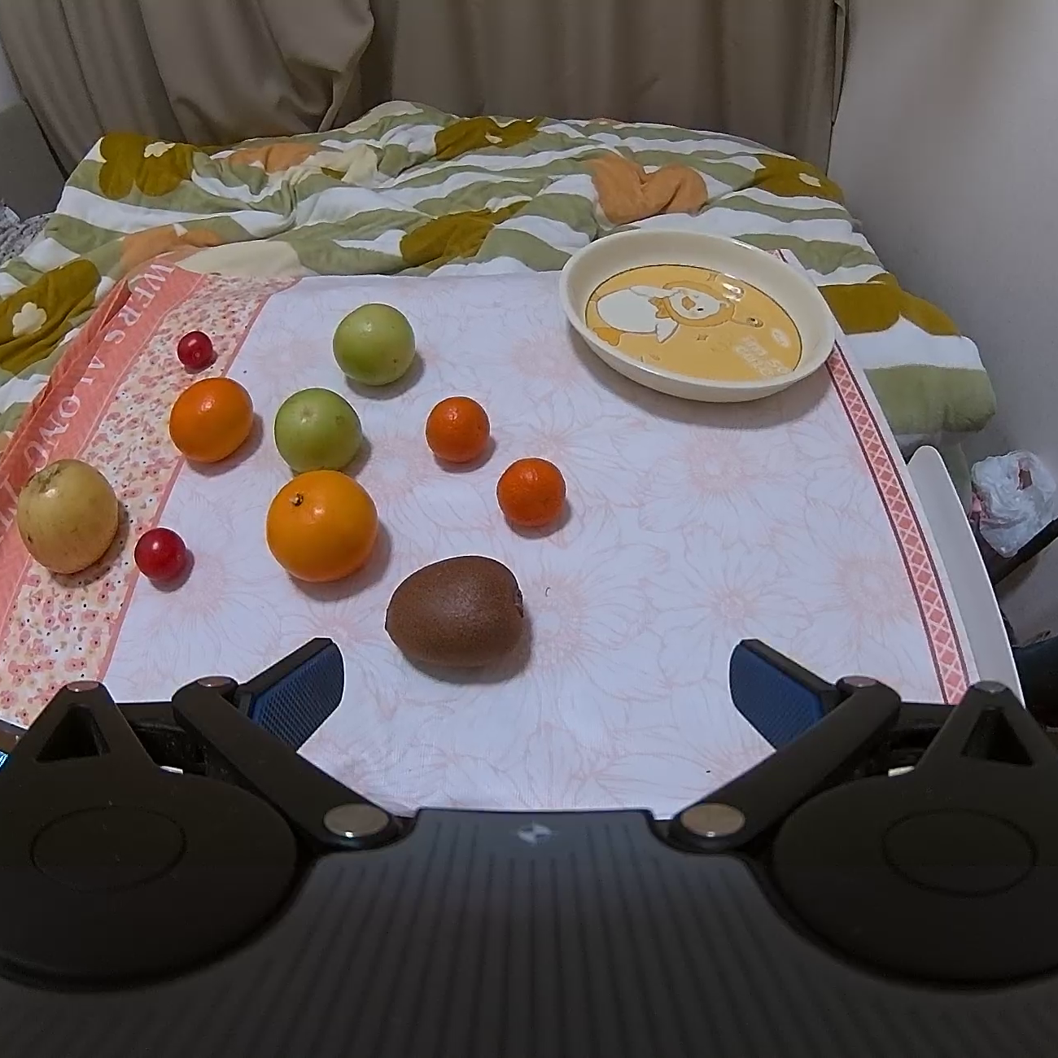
[request] Sweeping across the image from its left edge, which of the brown kiwi or the yellow apple would the gripper draw level with first?
[reply] the yellow apple
[request] Which way should I push the brown kiwi to get it closer to the yellow apple: right or left, from the camera's view?
[reply] left
[request] Which half of a non-mirrored copy of this photo contains the part of the cream bowl at column 816, row 358, left or right?
[reply] right
[request] To slide the cream bowl at column 816, row 358 to the nearest side edge of the photo, which way should it move, left or right?
[reply] right
